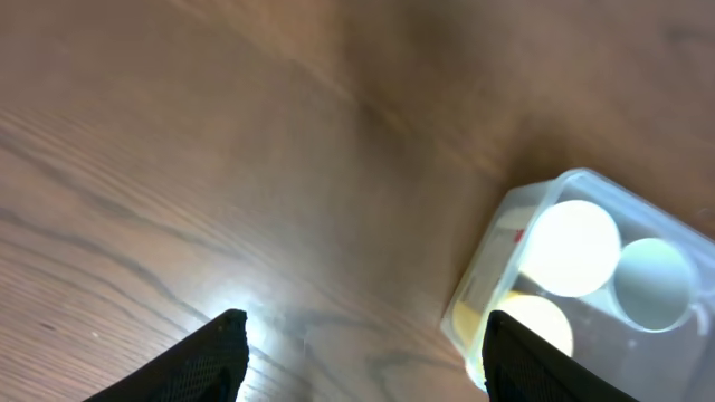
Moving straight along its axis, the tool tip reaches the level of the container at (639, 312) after 16 cm.
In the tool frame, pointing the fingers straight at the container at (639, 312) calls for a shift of 23 cm right and 14 cm down.
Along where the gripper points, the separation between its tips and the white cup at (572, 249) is 17 cm.
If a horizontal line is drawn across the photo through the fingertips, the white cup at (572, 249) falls above it.
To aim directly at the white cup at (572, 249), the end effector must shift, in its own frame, down.
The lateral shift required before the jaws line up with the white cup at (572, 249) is 17 cm right.
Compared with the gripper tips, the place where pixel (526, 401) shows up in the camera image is lower.
